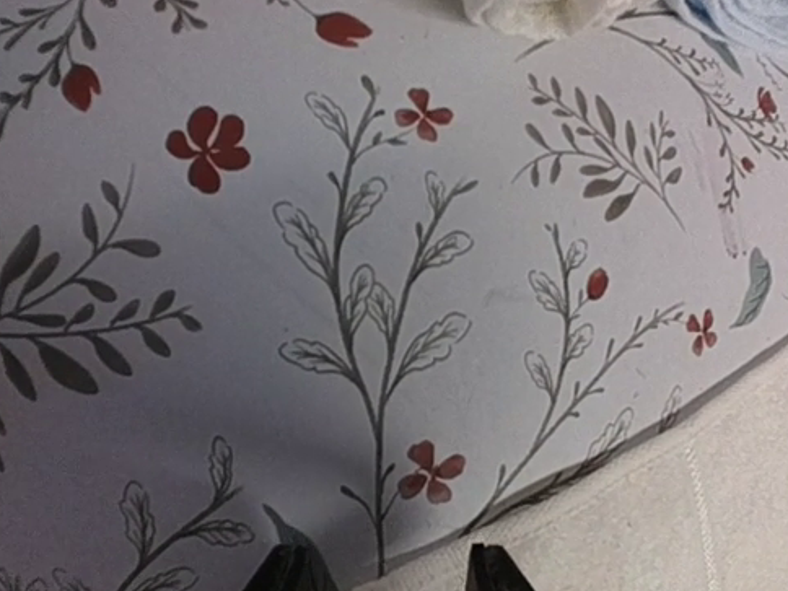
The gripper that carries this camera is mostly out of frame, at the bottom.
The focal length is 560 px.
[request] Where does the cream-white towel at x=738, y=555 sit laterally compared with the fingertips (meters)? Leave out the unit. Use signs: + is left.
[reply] -0.107
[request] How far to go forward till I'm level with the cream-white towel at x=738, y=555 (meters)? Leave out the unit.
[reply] 0.023
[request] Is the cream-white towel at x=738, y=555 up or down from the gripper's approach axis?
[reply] down
